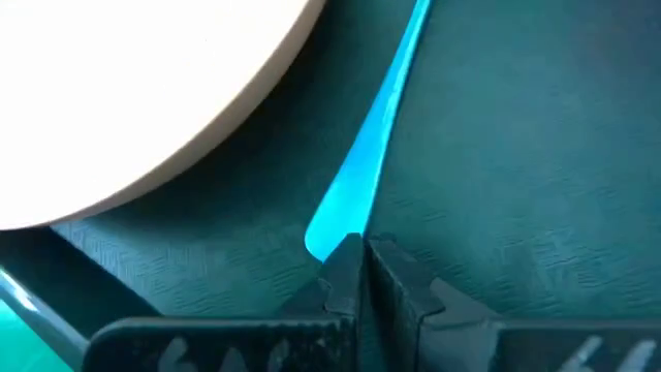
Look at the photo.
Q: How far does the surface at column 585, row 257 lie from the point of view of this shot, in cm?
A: Around 9.8 cm.
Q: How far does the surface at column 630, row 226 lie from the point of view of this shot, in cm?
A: Around 9.7 cm.
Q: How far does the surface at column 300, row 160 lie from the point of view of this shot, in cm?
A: Around 13.2 cm.
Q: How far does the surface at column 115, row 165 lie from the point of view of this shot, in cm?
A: Around 12.2 cm.
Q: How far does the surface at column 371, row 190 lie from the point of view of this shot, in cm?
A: Around 12.0 cm.
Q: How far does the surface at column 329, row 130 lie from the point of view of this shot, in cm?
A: Around 13.2 cm.
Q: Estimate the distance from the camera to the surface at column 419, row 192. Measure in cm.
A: 11.6 cm, roughly.
